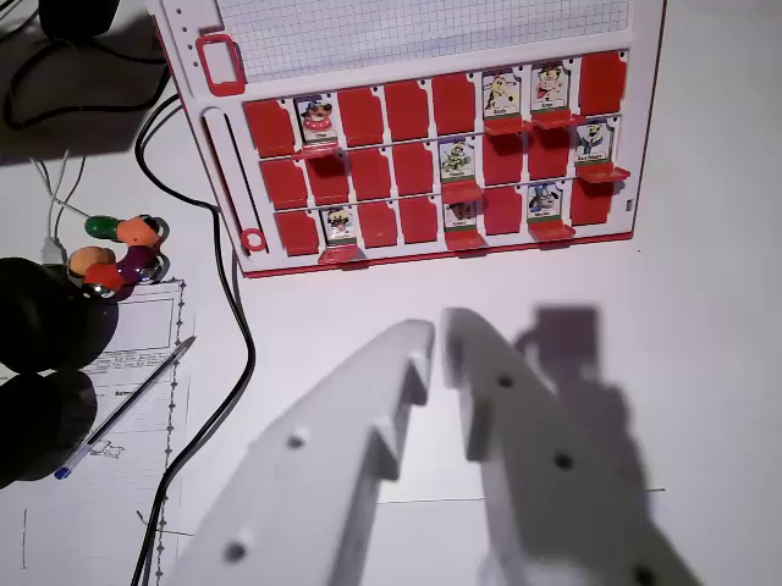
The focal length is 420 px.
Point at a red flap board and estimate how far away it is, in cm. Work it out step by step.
Position in the image: (251, 171)
Edges: (197, 137), (646, 137)
Apparent size = 646 − 197 = 449 px
Physical size ≈ 30.8 cm
Depth = focal length × physical size / apparent size = 420 × 30.8 / 449 = 28.8 cm
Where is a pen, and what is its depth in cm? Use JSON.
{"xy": [122, 408], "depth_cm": 33.4}
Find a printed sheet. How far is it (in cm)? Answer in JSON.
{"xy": [141, 324], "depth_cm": 35.3}
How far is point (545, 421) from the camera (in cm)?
6.8
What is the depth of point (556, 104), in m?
0.28
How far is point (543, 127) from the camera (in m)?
0.28
